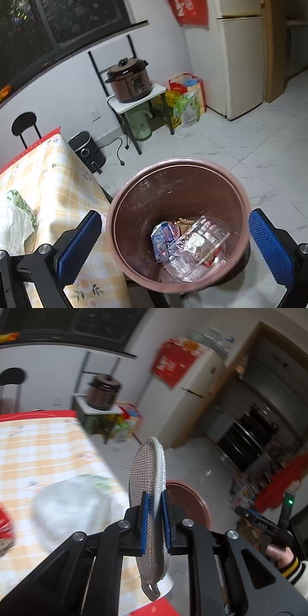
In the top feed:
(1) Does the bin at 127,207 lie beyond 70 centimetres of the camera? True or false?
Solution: False
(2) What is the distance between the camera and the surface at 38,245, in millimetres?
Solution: Approx. 248 millimetres
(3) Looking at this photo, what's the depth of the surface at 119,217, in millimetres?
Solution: Approx. 339 millimetres
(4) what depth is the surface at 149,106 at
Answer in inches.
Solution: Approx. 61.2 inches
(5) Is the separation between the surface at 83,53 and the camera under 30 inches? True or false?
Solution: False
